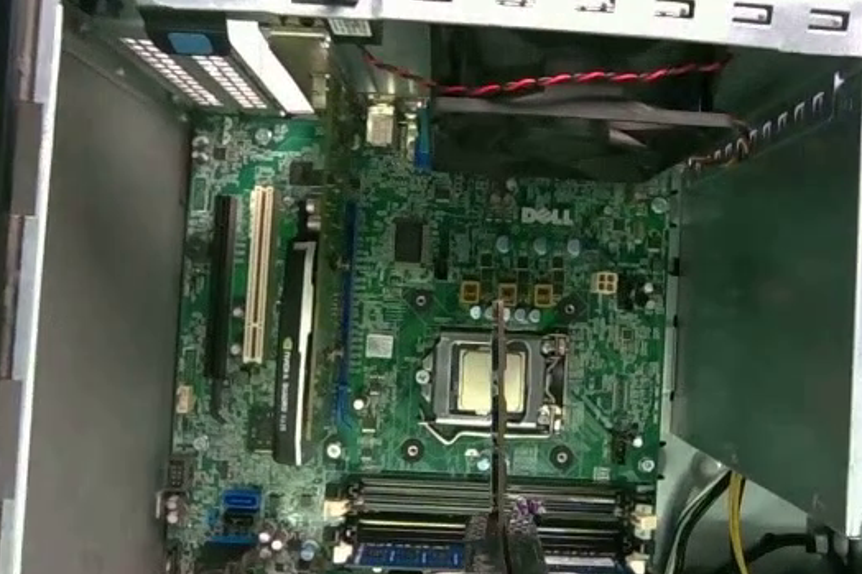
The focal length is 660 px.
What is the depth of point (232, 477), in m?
0.323
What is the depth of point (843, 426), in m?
0.194
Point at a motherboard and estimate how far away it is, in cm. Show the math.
Pixel: (347, 267)
Edges: (180, 353), (659, 382)
Size in the image = sqrt((659 - 180)^2 + (382 - 353)^2) = 480 px
True size ≈ 24.1 cm
Depth = focal length * true size / size in the image = 660 * 24.1 / 480 = 33.1 cm
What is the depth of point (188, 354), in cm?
32.3
